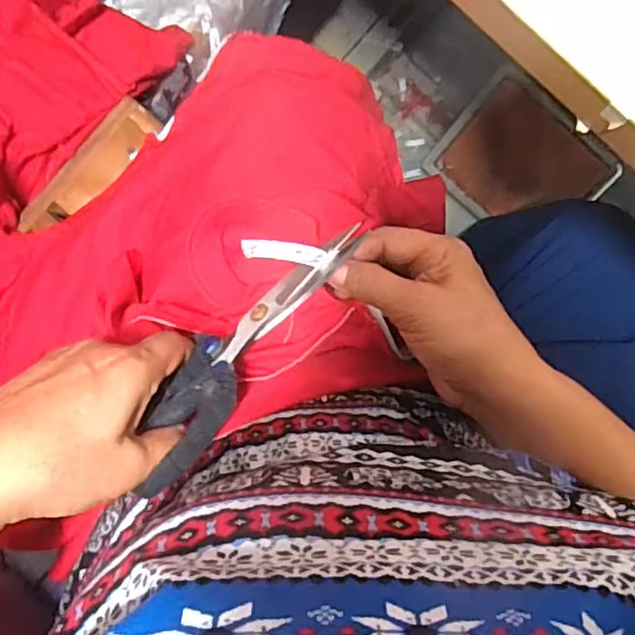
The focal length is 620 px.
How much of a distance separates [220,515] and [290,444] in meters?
0.124

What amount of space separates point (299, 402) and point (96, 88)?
1.268 ft

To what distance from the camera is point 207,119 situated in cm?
49.0

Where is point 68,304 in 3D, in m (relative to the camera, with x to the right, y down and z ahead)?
(-0.194, -0.010, 0.509)

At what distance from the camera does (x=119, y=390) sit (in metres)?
0.294

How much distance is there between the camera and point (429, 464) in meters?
0.266

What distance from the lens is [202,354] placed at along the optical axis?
35.0cm

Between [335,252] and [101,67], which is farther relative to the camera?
[101,67]

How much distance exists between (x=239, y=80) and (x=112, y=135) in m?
0.157

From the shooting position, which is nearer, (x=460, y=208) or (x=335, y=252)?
(x=335, y=252)

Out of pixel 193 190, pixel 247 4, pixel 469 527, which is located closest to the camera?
pixel 469 527

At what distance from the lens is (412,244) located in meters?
0.335

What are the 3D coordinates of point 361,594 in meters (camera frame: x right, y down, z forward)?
(0.014, 0.082, 0.181)

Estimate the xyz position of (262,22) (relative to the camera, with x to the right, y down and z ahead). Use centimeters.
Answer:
(-5.5, -31.0, 66.9)

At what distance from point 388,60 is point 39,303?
681 millimetres

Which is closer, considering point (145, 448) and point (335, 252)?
point (145, 448)

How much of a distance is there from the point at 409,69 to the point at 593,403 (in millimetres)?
786

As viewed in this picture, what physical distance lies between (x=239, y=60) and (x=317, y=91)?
0.066 m

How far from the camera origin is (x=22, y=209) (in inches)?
24.03

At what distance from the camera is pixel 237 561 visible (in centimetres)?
20.1

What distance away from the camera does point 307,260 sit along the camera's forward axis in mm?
335

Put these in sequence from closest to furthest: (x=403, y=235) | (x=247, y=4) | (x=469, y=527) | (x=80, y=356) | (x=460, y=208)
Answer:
(x=469, y=527), (x=80, y=356), (x=403, y=235), (x=247, y=4), (x=460, y=208)

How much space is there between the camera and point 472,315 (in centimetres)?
31.4
